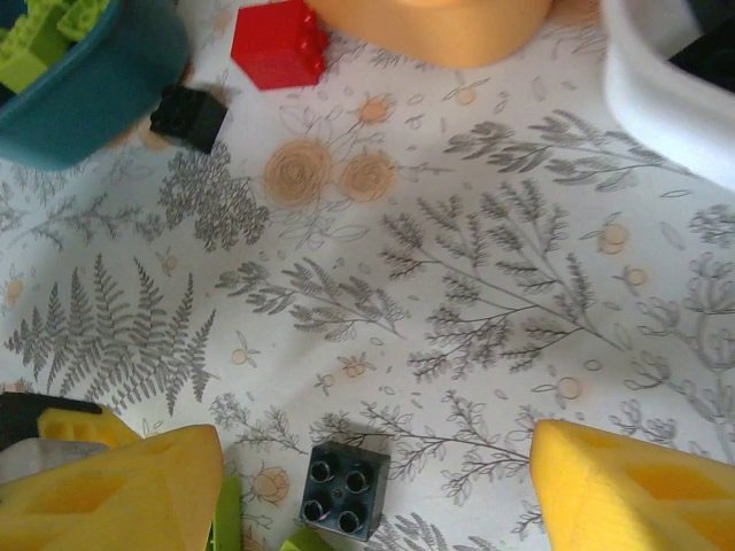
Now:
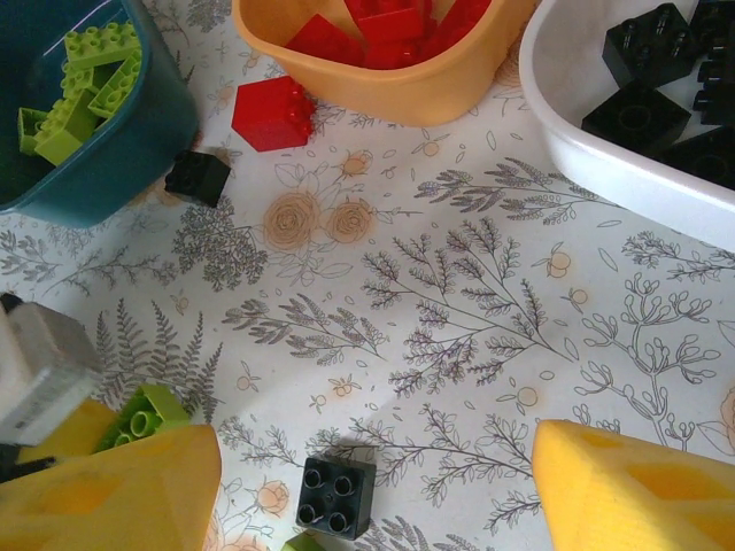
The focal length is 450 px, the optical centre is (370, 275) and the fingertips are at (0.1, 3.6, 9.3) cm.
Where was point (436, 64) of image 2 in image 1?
out of view
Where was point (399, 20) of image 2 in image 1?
out of view
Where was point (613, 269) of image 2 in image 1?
[678, 247]
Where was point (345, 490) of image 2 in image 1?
[358, 487]
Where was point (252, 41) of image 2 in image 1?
out of view
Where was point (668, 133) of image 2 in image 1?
out of view
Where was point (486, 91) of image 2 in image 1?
[536, 29]
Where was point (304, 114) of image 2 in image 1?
[316, 47]
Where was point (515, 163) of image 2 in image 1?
[565, 117]
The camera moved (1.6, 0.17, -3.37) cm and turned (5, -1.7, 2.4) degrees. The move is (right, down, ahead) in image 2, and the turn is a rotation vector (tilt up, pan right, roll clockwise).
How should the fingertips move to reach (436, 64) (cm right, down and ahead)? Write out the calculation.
Same point in image 1: out of view, so can't triangulate
Depth ≈ 20.2 cm
Right of the camera = (x - centre x) · depth / focal length = (436 - 370) · 20.2 / 450 = 3.0 cm
Down from the camera = (y - centre y) · depth / focal length = (64 - 275) · 20.2 / 450 = -9.5 cm
From the fingertips = (right, down, depth) - fingertips = (3.0, -9.5, 20.2) - (0.1, 3.6, 9.3) = (2.9, -13.1, 10.9) cm
Between the fingers? no
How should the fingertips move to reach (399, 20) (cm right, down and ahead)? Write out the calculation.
Same point in image 1: out of view, so can't triangulate
Depth ≈ 23.1 cm
Right of the camera = (x - centre x) · depth / focal length = (399 - 370) · 23.1 / 450 = 1.5 cm
Down from the camera = (y - centre y) · depth / focal length = (20 - 275) · 23.1 / 450 = -13.1 cm
From the fingertips = (right, down, depth) - fingertips = (1.5, -13.1, 23.1) - (0.1, 3.6, 9.3) = (1.4, -16.7, 13.8) cm
Between the fingers? no
